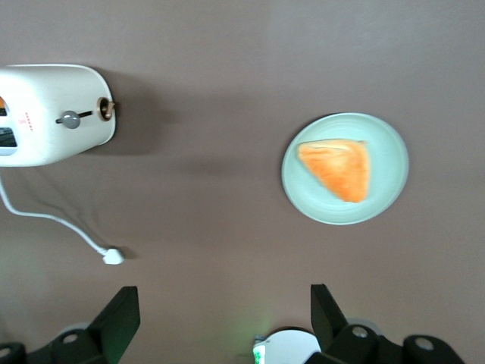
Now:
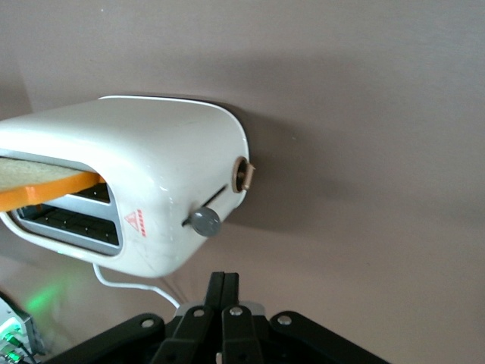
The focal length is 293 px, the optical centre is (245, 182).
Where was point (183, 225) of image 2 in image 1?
[57, 123]
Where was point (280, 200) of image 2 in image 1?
[140, 130]
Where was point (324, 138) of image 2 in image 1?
[158, 82]
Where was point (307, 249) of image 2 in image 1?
[164, 163]
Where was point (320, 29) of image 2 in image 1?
[141, 14]
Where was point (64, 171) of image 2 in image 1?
out of view
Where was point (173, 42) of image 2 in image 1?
[49, 25]
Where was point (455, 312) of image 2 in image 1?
[255, 186]
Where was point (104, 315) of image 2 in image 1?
[21, 270]
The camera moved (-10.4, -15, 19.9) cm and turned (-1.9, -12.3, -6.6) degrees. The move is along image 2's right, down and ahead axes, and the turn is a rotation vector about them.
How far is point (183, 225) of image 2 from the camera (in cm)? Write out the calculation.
Same point in image 1: (57, 123)
Lens distortion: small
Corrected for the turn = (57, 123) rotated by (1.9, 12.3, 6.6) degrees = (142, 103)
Parallax in y = 103 - 225 = -122 px
Pixels from centre = 103 - 182 = -79 px
Depth = (focal length * move down - pixels from centre * move ahead) / parallax = (293 * (-15) - (-79) * 19.9) / (-122) = (-4395 - (-1572.1)) / (-122) = -2822.9 / (-122) = 23.1 cm
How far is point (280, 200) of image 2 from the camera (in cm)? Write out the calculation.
Same point in image 1: (140, 130)
Lens distortion: small
Corrected for the turn = (140, 130) rotated by (1.9, 12.3, 6.6) degrees = (213, 115)
Parallax in y = 115 - 200 = -85 px
Pixels from centre = 115 - 182 = -67 px
Depth = (focal length * move down - pixels from centre * move ahead) / parallax = (293 * (-15) - (-67) * 19.9) / (-85) = (-4395 - (-1333.3)) / (-85) = -3061.7 / (-85) = 36.0 cm
